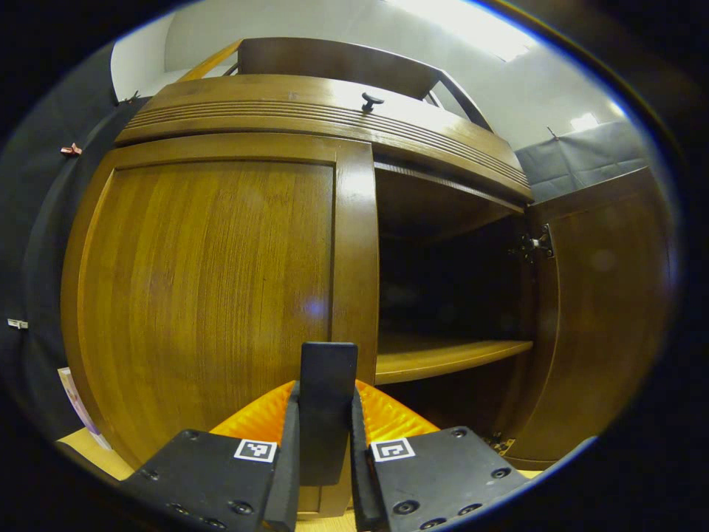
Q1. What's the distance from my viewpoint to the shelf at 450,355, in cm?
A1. The camera is 26.9 cm from the shelf at 450,355.

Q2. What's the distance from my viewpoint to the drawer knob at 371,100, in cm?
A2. The camera is 19.3 cm from the drawer knob at 371,100.

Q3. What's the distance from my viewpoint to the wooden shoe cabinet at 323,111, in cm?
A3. The camera is 18.4 cm from the wooden shoe cabinet at 323,111.

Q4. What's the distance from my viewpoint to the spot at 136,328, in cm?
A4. The camera is 10.7 cm from the spot at 136,328.

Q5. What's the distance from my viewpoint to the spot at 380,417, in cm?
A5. The camera is 8.9 cm from the spot at 380,417.

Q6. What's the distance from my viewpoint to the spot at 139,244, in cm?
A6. The camera is 11.7 cm from the spot at 139,244.

